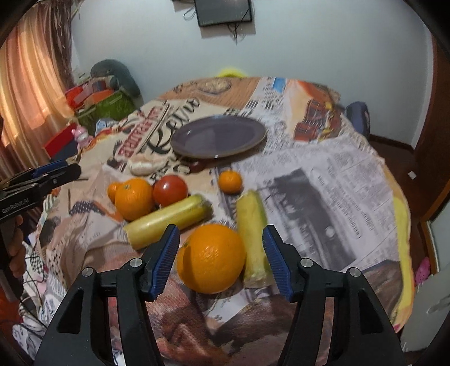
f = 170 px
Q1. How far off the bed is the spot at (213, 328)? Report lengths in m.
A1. Its height is 0.02 m.

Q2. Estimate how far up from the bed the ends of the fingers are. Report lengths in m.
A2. The drop is 0.07 m.

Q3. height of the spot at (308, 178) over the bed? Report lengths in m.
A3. It's 0.00 m up.

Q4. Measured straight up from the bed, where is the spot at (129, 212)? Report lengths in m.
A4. It's 0.03 m up.

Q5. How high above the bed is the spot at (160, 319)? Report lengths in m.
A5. Its height is 0.03 m.

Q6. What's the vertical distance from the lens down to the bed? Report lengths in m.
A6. It's 0.19 m up.

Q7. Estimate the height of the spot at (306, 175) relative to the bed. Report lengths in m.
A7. Its height is 0.00 m.

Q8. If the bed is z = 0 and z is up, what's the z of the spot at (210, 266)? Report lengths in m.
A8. Its height is 0.06 m.

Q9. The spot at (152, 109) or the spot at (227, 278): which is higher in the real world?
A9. The spot at (227, 278) is higher.

